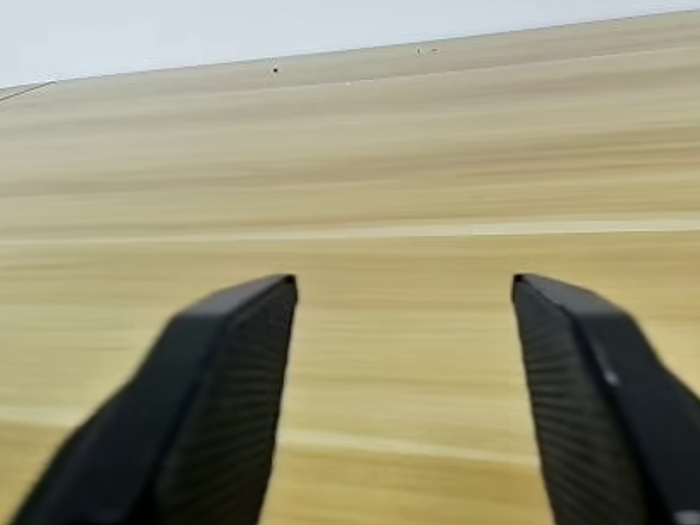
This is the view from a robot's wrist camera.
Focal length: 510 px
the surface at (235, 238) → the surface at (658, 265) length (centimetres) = 19.3
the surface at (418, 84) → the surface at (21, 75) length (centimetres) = 55.6
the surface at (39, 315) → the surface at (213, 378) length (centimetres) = 21.4
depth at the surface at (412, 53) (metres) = 0.560
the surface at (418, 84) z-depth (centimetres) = 46.4
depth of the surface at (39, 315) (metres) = 0.238
